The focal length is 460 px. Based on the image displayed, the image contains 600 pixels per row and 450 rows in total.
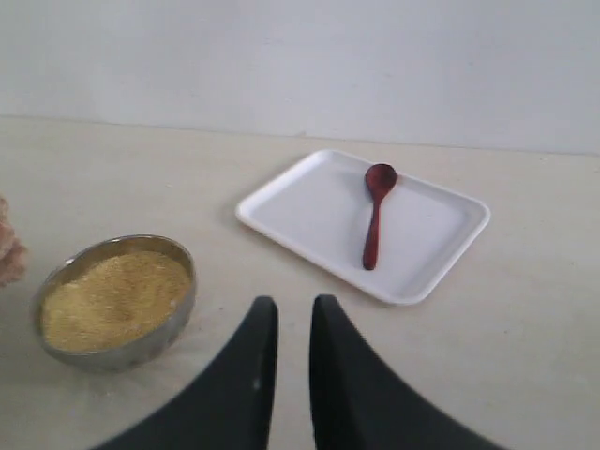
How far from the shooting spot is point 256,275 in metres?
0.501

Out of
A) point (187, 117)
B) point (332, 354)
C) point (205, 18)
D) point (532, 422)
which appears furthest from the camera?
point (187, 117)

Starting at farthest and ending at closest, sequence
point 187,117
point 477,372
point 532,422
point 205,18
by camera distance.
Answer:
point 187,117 > point 205,18 > point 477,372 > point 532,422

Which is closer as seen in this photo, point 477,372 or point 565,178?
point 477,372

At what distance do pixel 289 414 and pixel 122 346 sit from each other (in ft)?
0.467

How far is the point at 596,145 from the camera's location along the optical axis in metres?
0.618

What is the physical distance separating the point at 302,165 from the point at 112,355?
1.203 ft

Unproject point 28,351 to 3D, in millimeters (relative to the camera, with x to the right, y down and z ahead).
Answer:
(-255, 138, 441)

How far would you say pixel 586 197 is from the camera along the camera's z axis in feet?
1.848

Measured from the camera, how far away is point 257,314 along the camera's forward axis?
103 millimetres

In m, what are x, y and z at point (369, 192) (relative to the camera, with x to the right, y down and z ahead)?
(0.093, -0.016, 0.597)

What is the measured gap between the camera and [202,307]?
1.543 ft

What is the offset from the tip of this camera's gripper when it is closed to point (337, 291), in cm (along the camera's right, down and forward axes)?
(4.0, 5.6, 35.5)

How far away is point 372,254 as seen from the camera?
50.0 cm

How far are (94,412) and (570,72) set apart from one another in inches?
24.67

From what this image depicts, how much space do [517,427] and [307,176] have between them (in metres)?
0.384

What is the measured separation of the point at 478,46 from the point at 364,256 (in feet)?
0.993

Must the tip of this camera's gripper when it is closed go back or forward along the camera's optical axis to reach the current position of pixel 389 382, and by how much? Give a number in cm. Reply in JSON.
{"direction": "back", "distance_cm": 4.1}

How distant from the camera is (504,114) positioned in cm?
62.4

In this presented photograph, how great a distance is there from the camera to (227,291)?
1.593 ft

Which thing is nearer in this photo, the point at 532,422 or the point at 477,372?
the point at 532,422

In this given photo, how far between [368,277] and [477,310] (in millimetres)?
107

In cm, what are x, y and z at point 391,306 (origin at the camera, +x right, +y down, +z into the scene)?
(9.1, 9.9, 45.5)

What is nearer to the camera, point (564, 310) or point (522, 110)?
point (564, 310)

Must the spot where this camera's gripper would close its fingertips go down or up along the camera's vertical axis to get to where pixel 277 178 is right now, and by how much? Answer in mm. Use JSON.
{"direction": "up", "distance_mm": 68}

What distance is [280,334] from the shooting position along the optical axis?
0.436 metres

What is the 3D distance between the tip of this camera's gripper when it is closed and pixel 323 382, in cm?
2.6
